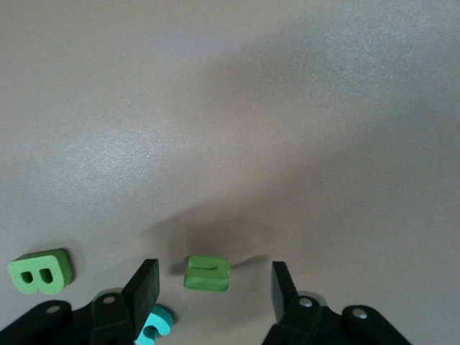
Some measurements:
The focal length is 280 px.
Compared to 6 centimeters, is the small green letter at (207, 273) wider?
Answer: no
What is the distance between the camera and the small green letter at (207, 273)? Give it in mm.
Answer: 153 millimeters
